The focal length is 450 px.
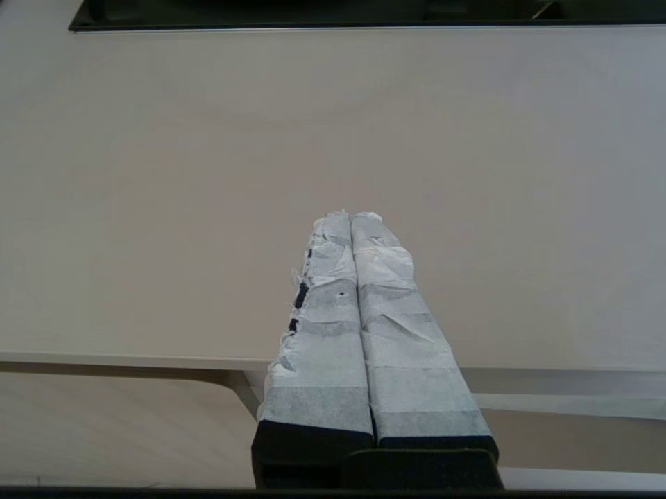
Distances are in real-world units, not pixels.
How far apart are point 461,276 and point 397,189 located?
0.229 feet

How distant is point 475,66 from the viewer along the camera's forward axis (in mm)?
353

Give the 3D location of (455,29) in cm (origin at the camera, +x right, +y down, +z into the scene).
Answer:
(10.1, -18.3, 37.9)

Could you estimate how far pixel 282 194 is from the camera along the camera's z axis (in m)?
0.285

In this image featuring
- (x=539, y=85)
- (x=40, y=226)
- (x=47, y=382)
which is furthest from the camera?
(x=539, y=85)

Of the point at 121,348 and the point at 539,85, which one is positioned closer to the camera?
the point at 121,348

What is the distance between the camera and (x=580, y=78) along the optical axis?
34.4 centimetres

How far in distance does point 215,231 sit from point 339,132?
0.113 meters

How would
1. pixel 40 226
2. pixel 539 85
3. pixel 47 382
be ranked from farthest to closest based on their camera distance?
1. pixel 539 85
2. pixel 40 226
3. pixel 47 382

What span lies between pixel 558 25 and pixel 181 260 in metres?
0.355

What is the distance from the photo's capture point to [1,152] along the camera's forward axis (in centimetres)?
30.7

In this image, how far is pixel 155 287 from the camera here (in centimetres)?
24.7

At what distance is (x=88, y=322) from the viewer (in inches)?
9.26

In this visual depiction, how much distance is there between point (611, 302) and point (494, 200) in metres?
0.084

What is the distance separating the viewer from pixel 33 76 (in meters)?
0.354

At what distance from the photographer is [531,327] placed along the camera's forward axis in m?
0.236

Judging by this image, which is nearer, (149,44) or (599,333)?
(599,333)

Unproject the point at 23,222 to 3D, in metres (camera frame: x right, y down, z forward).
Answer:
(-0.195, -0.017, 0.273)

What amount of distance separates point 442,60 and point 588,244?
183 mm

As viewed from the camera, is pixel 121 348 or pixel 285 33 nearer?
pixel 121 348

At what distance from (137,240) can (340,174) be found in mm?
133

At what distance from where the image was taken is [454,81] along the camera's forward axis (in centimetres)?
34.4

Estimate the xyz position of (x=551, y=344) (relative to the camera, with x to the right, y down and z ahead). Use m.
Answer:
(0.110, 0.048, 0.231)
